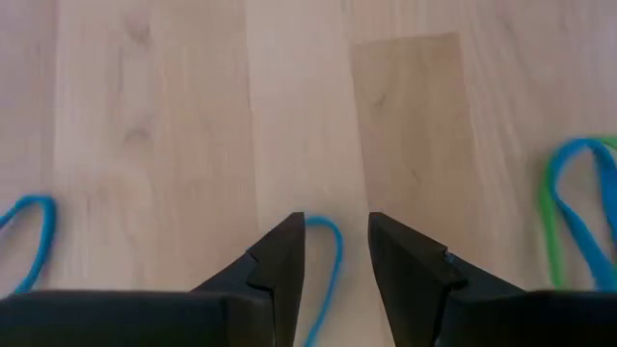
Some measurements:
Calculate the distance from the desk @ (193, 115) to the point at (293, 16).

About 6.3 centimetres

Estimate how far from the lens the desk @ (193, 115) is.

About 13.9 centimetres

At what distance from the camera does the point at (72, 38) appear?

About 14.8 centimetres

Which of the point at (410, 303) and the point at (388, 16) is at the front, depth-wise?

The point at (410, 303)

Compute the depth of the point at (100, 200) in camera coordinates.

About 13.7 centimetres

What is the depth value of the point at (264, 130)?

About 13.6 centimetres

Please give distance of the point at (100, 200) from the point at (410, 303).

About 13.3 centimetres

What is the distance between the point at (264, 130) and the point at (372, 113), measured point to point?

About 4.7 centimetres

